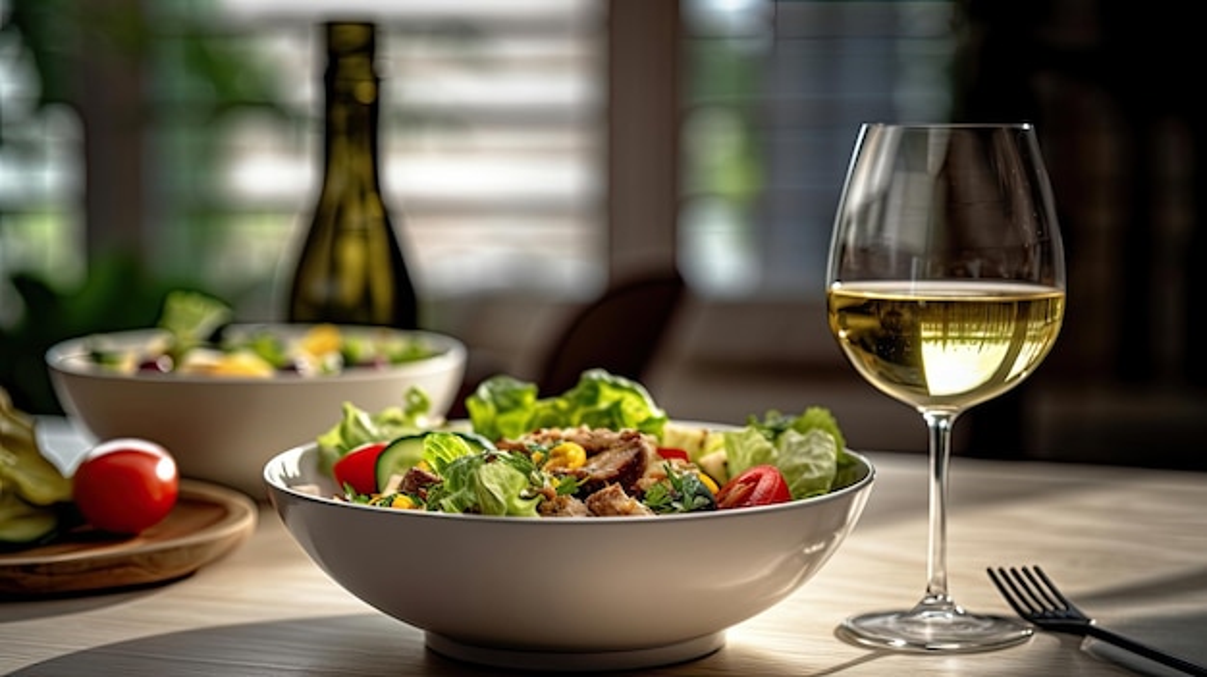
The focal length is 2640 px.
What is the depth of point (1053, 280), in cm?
107.9
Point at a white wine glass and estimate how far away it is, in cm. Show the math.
Pixel: (945, 313)
Opposite edges: (934, 649), (949, 124)
Span in the image = sqrt((949 - 934)**2 + (649 - 124)**2) = 525 px
True span ~ 21.4 cm
Depth = focal length * true span / span in the image = 2640 * 21.4 / 525 = 107.6 cm
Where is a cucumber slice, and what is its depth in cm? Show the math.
Pixel: (415, 452)
Opposite edges: (376, 465), (482, 436)
Span in the image = sqrt((482 - 376)**2 + (465 - 436)**2) = 110 px
True span ~ 4.7 cm
Depth = focal length * true span / span in the image = 2640 * 4.7 / 110 = 112.8 cm
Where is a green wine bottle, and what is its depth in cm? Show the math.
Pixel: (351, 203)
Opposite edges: (344, 22), (355, 323)
Span in the image = sqrt((355 - 344)**2 + (323 - 22)**2) = 301 px
True span ~ 18.0 cm
Depth = focal length * true span / span in the image = 2640 * 18.0 / 301 = 157.9 cm
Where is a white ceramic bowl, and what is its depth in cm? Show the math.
Pixel: (236, 402)
Opposite edges: (66, 409), (455, 394)
Span in the image = sqrt((455 - 66)**2 + (409 - 394)**2) = 389 px
True span ~ 20.2 cm
Depth = focal length * true span / span in the image = 2640 * 20.2 / 389 = 137.1 cm
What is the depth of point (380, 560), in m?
1.013
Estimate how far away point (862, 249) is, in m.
1.078
